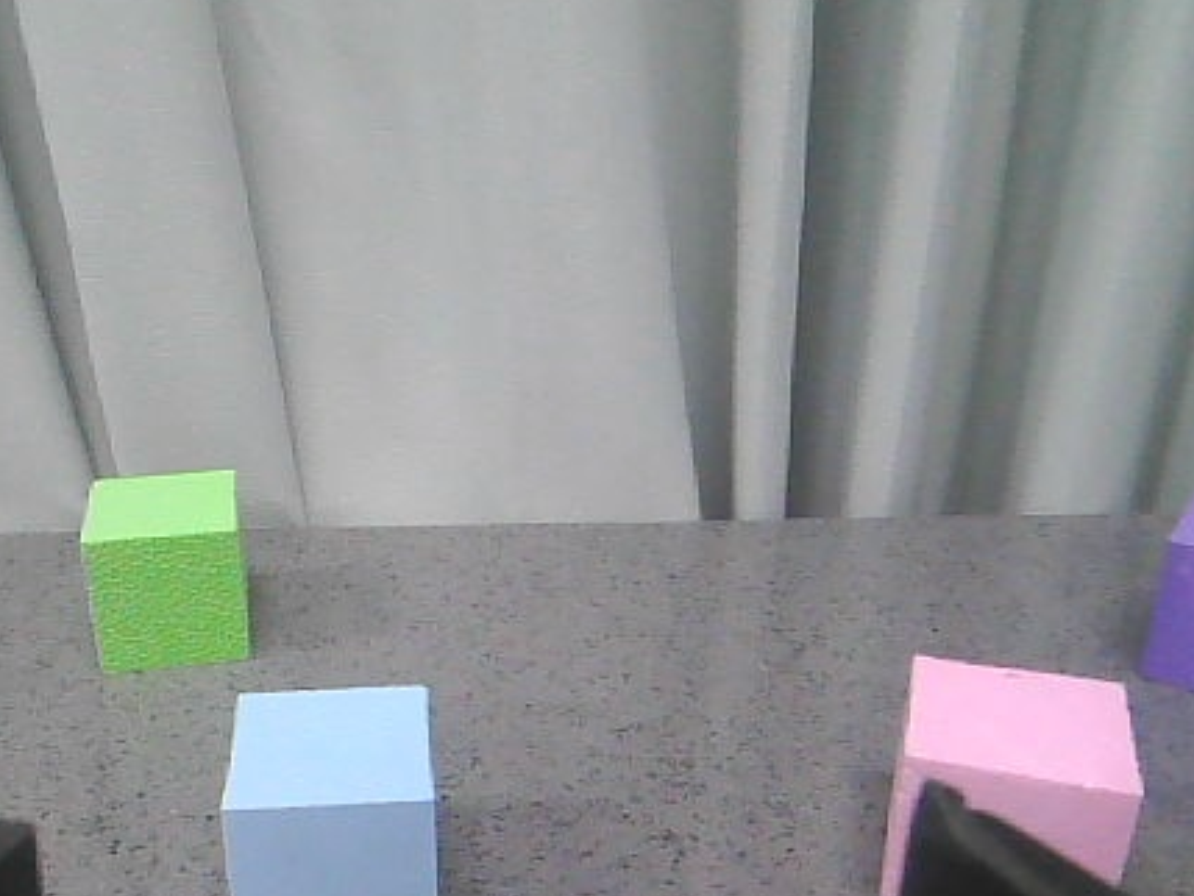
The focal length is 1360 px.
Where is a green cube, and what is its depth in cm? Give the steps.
Pixel: (160, 535)
Endpoints: (154, 477), (174, 662)
Span in pixels = sqrt((174 - 154)**2 + (662 - 477)**2) = 186 px
Actual span ~ 7.9 cm
Depth = focal length * actual span / span in pixels = 1360 * 7.9 / 186 = 57.8 cm
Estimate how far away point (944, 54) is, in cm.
58.8
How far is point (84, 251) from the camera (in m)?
0.605
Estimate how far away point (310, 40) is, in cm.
59.2
